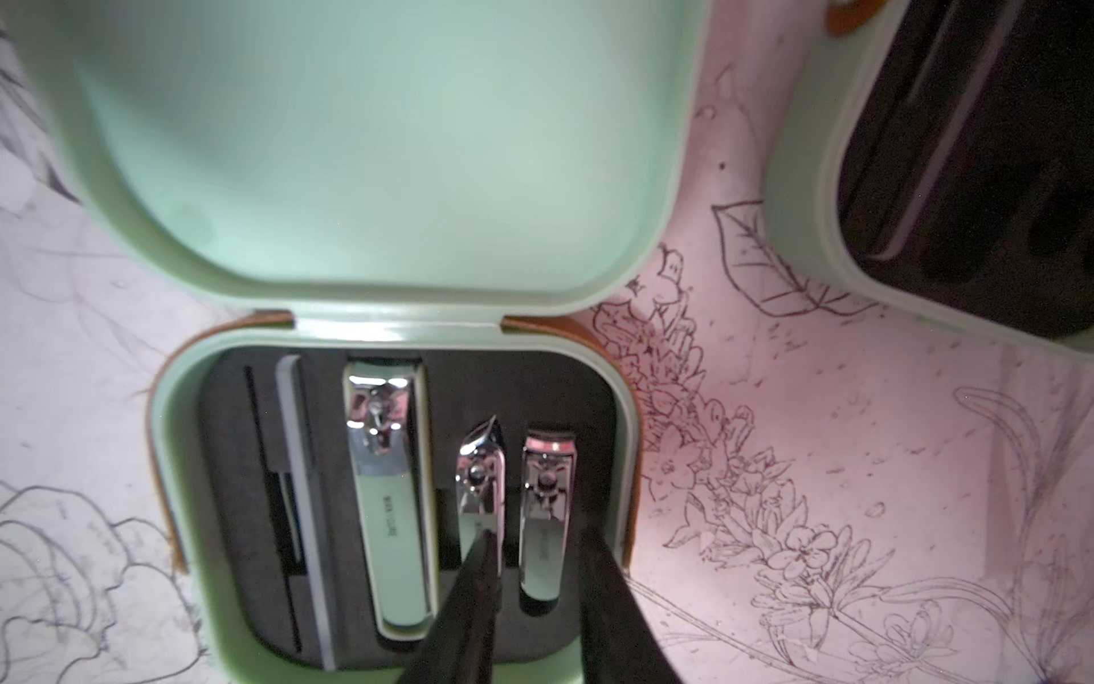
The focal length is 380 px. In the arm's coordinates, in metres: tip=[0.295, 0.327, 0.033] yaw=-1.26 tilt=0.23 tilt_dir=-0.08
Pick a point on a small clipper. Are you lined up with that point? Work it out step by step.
Small clipper: pixel (544, 520)
Spot straight below the gripper: (538, 528)
Offset right in the image ≈ 0.002 m
Offset up in the image ≈ 0.003 m
Image right, in the arm's axes = (cos(yaw), sin(yaw)) = (cos(-1.26), sin(-1.26)) = (0.306, -0.952)
Image up, in the arm's axes = (-sin(yaw), cos(yaw)) = (0.952, 0.306)
Move = offset right × image right + offset up × image up = 0.002 × (0.306, -0.952) + 0.003 × (0.952, 0.306) = (0.003, -0.001) m
Target = tip + move = (0.295, 0.327) + (0.003, -0.001) = (0.298, 0.326) m
Length of the move = √(0.003² + (-0.001)²) = 0.003 m
Lined up (within 0.02 m)? 0.003 < 0.02, so yes
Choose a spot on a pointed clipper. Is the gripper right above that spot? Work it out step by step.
Pointed clipper: pixel (480, 467)
Spot straight below the gripper: (538, 528)
Offset right in the image ≈ -0.015 m
Offset up in the image ≈ 0.018 m
Image right, in the arm's axes = (cos(yaw), sin(yaw)) = (cos(-1.26), sin(-1.26)) = (0.306, -0.952)
Image up, in the arm's axes = (-sin(yaw), cos(yaw)) = (0.952, 0.306)
Move = offset right × image right + offset up × image up = -0.015 × (0.306, -0.952) + 0.018 × (0.952, 0.306) = (0.013, 0.020) m
Target = tip + move = (0.295, 0.327) + (0.013, 0.020) = (0.308, 0.347) m
Length of the move = √(0.013² + 0.020²) = 0.024 m
Lined up (within 0.02 m)? 0.024 ≥ 0.02, so no
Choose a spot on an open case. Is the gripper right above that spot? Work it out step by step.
Open case: pixel (378, 149)
Spot straight below the gripper: (538, 528)
Offset right in the image ≈ -0.033 m
Offset up in the image ≈ 0.087 m
Image right, in the arm's axes = (cos(yaw), sin(yaw)) = (cos(-1.26), sin(-1.26)) = (0.306, -0.952)
Image up, in the arm's axes = (-sin(yaw), cos(yaw)) = (0.952, 0.306)
Move = offset right × image right + offset up × image up = -0.033 × (0.306, -0.952) + 0.087 × (0.952, 0.306) = (0.073, 0.058) m
Target = tip + move = (0.295, 0.327) + (0.073, 0.058) = (0.368, 0.385) m
Length of the move = √(0.073² + 0.058²) = 0.093 m
Lined up (within 0.02 m)? 0.093 ≥ 0.02, so no
